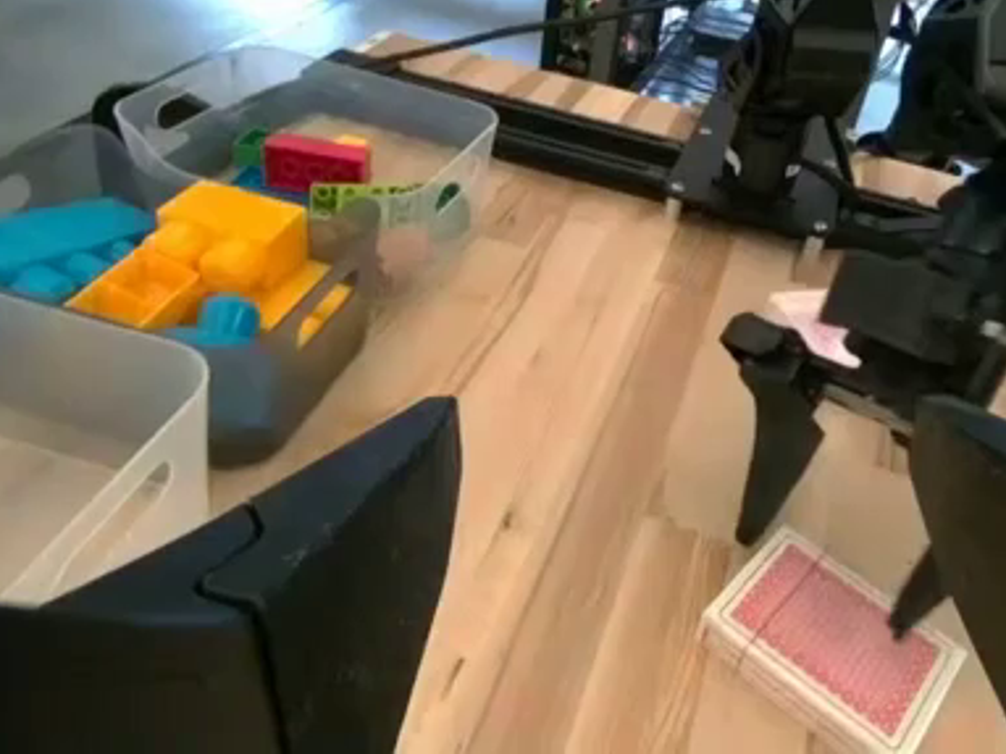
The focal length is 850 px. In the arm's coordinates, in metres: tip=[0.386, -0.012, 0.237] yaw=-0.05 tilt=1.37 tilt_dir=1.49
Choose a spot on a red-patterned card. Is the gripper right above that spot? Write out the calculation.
Red-patterned card: at (794, 621)
Going straight down, the gripper lands: below the image
Offset right in the image ≈ 0.093 m
Offset up in the image ≈ 0.143 m
Image right, in the arm's axes = (cos(yaw), sin(yaw)) = (cos(-0.05), sin(-0.05)) = (0.999, -0.050)
Image up, in the arm's axes = (-sin(yaw), cos(yaw)) = (0.050, 0.999)
Move = offset right × image right + offset up × image up = 0.093 × (0.999, -0.050) + 0.143 × (0.050, 0.999) = (0.100, 0.138) m
New position = tip + move = (0.386, -0.012) + (0.100, 0.138) = (0.486, 0.126) m
Distance to move = √(0.100² + 0.138²) = 0.170 m
Lined up (within 0.02 m)? 0.170 ≥ 0.02, so no
